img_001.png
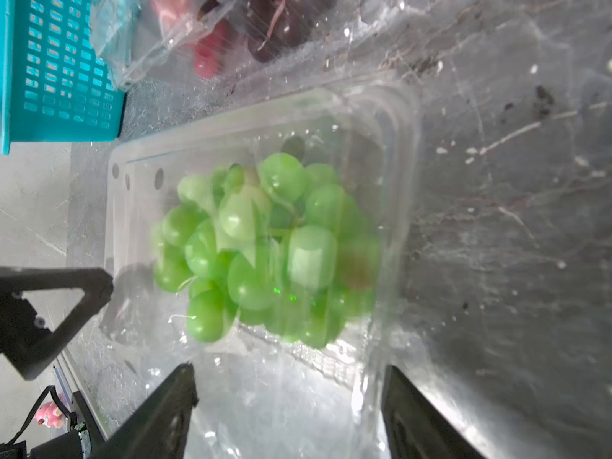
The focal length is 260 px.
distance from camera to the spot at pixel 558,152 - 92 mm
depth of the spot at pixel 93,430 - 357 mm
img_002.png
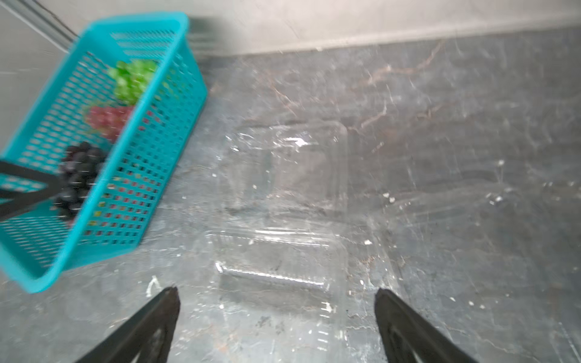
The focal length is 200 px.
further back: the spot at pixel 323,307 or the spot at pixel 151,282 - The spot at pixel 151,282
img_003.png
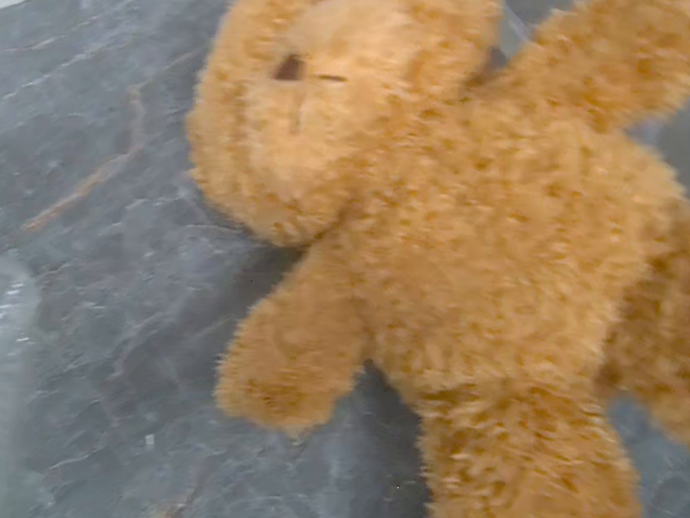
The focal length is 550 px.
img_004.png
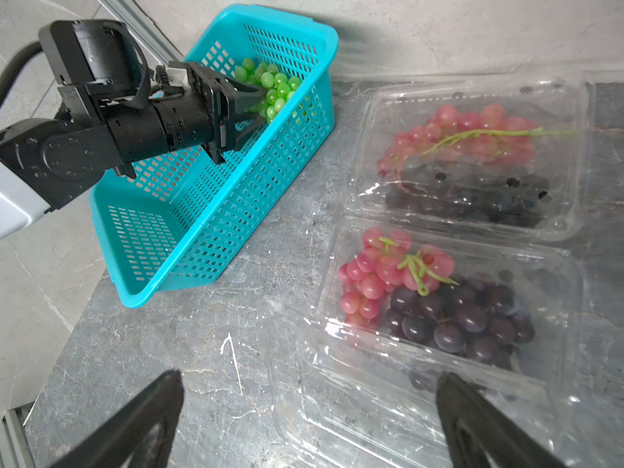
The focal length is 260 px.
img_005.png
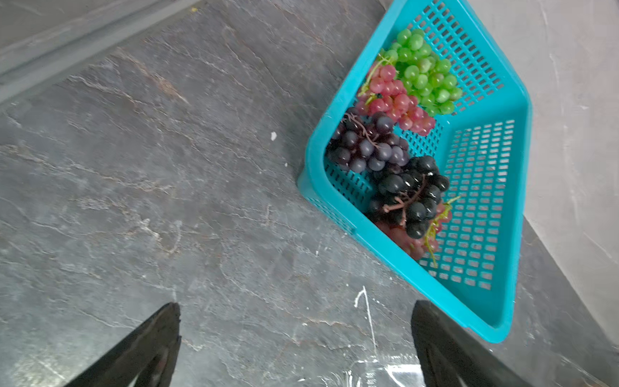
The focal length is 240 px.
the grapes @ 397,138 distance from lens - 273 mm
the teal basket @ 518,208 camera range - 295 mm
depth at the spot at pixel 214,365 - 209 mm
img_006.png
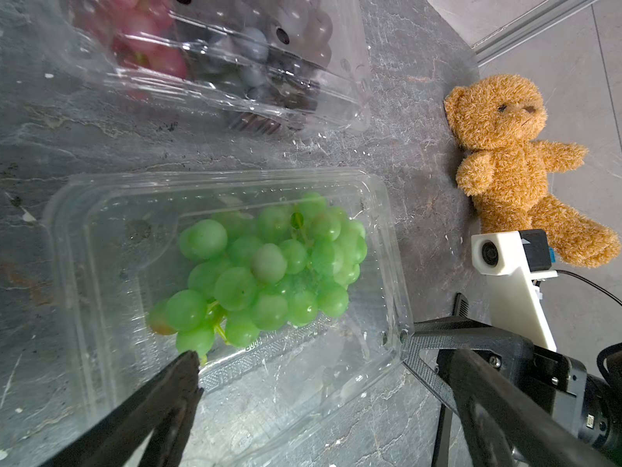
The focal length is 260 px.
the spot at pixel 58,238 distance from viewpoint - 135 mm
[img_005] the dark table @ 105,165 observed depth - 191 mm
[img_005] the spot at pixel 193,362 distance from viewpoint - 202 mm
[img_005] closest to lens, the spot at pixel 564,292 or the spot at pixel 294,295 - The spot at pixel 294,295
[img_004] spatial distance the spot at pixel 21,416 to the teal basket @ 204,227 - 585 mm
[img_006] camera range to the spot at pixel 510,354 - 162 mm
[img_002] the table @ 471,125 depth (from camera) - 225 mm
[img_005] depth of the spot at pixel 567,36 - 351 mm
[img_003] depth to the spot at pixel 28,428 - 226 mm
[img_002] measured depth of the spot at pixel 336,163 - 257 mm
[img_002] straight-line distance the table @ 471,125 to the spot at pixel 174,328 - 313 mm
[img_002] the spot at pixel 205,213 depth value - 294 mm
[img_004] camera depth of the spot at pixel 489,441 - 72 mm
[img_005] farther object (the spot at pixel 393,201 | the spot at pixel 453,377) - The spot at pixel 393,201
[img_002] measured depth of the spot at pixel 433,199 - 215 mm
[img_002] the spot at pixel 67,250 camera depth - 205 mm
